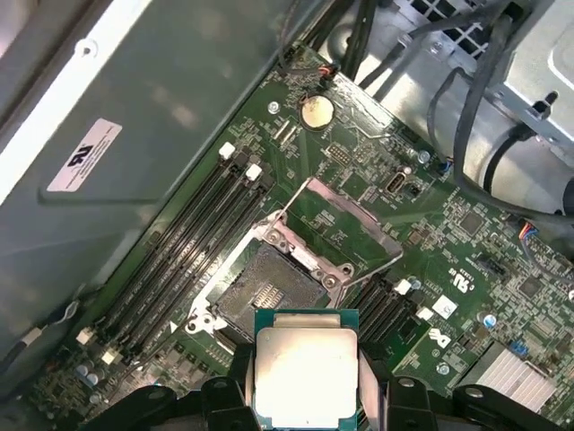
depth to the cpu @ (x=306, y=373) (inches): 6
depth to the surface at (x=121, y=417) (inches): 4
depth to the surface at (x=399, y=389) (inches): 4
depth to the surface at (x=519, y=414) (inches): 4
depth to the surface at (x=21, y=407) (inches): 9
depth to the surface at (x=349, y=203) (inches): 9
